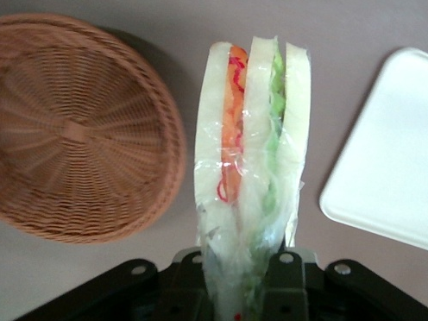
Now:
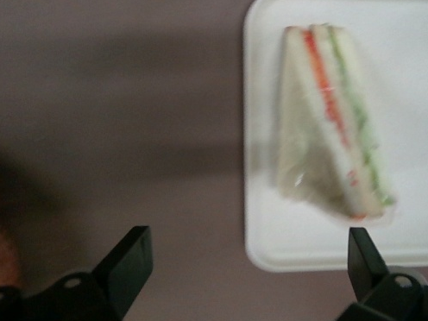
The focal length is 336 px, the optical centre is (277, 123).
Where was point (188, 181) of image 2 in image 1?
hidden
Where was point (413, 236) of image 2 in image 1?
[422, 226]
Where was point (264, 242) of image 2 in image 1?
[331, 198]
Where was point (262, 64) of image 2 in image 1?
[383, 86]
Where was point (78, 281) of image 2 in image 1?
on the gripper
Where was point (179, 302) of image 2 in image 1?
hidden
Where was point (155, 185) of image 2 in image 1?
hidden
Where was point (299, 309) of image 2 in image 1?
[329, 252]
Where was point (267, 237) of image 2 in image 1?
[334, 195]
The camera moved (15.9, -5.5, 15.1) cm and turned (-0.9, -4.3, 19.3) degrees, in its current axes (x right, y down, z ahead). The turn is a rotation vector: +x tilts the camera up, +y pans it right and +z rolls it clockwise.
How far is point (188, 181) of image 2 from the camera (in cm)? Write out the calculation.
Same point in image 1: hidden, so can't triangulate
Depth ≈ 30.9 cm
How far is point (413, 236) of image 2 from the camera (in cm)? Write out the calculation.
Same point in image 1: (422, 226)
Lens distortion: small
Corrected for the turn = (422, 226) rotated by (0.9, 4.3, -19.3) degrees = (478, 164)
Disparity in y = 164 − 236 = -72 px
Pixels from centre = 164 − 123 = 41 px
Depth = (focal length × move down − pixels from centre × move ahead) ÷ disparity = (336 × (-5.5) − 41 × 15.1) ÷ (-72) = (-1848 − 619.1) ÷ (-72) = -2467.1 ÷ (-72) = 34.3 cm
